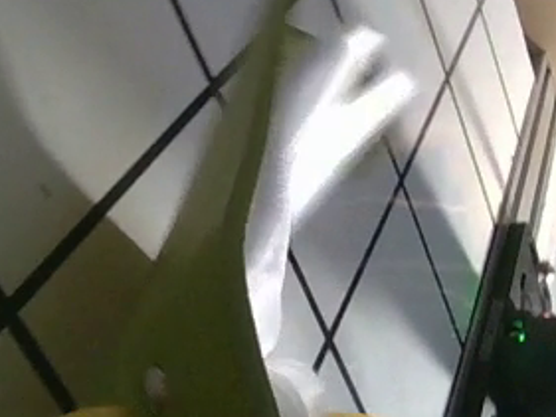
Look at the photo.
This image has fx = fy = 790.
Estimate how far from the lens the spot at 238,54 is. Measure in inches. 9.7 inches
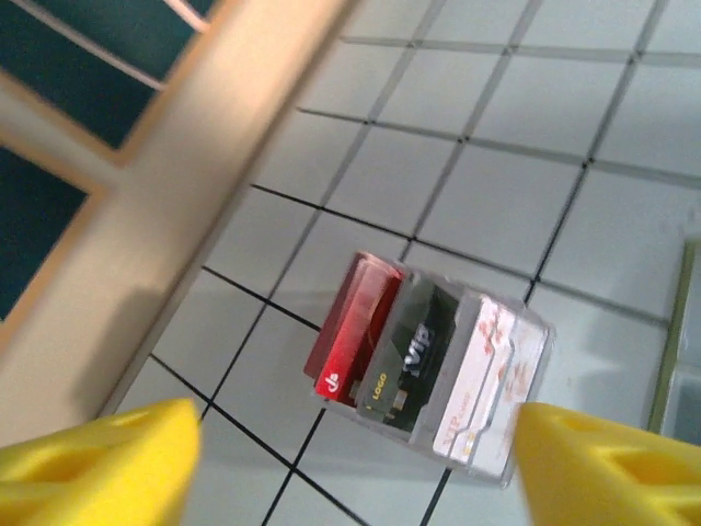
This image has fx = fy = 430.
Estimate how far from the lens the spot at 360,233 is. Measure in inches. 14.9 inches
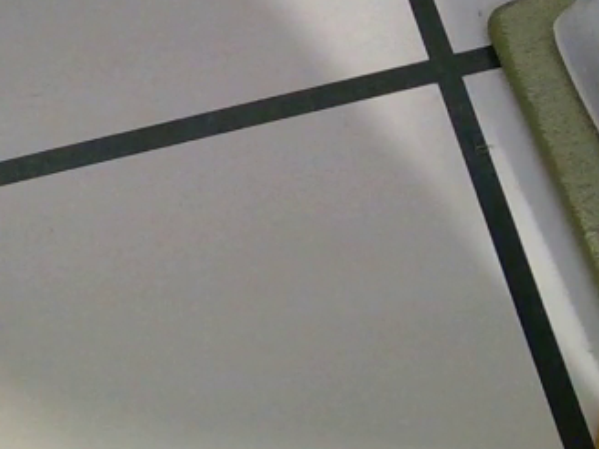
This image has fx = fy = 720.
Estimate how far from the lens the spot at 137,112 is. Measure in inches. 4.3 inches
